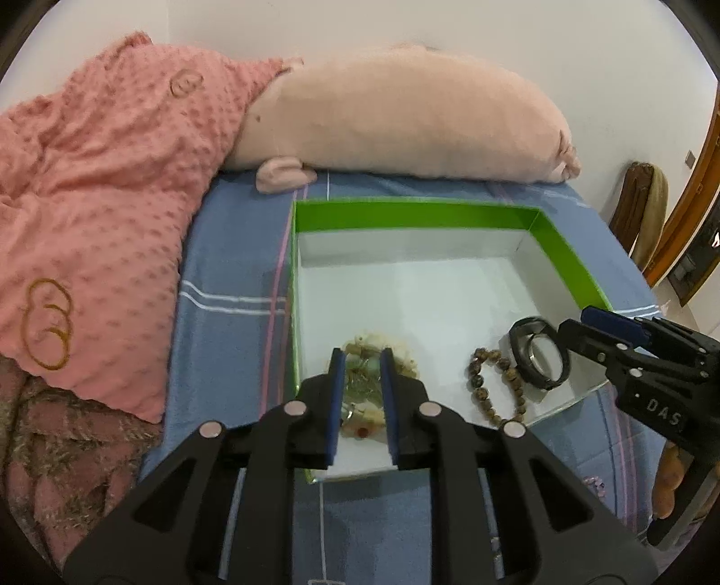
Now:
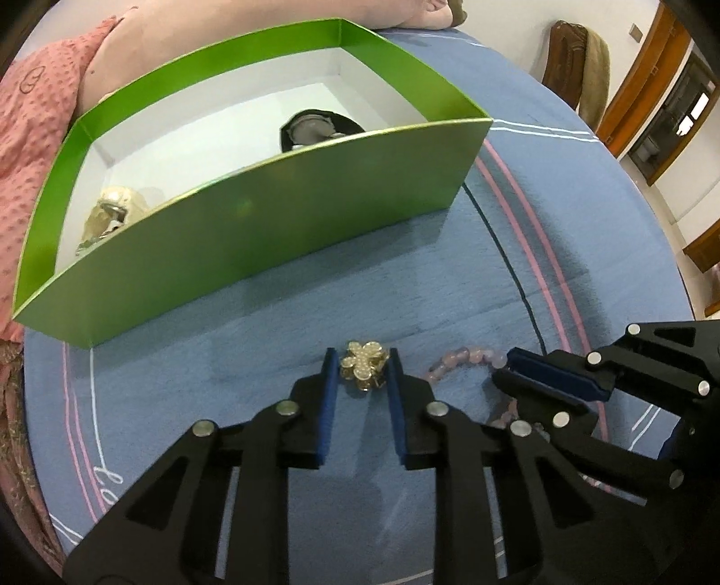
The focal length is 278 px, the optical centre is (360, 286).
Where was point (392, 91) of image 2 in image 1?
[571, 300]
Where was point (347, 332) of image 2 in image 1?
hidden
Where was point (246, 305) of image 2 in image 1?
hidden
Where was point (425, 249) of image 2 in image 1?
[575, 422]
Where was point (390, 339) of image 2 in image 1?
hidden
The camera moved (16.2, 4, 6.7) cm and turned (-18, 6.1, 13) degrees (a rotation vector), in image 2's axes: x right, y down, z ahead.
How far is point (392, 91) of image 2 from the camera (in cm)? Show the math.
Match in image 1: (571, 300)
Lens distortion: too large to triangulate
Depth ≈ 16.9 cm
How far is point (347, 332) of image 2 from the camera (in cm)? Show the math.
Match in image 1: hidden, so can't triangulate
Depth ≈ 13.7 cm
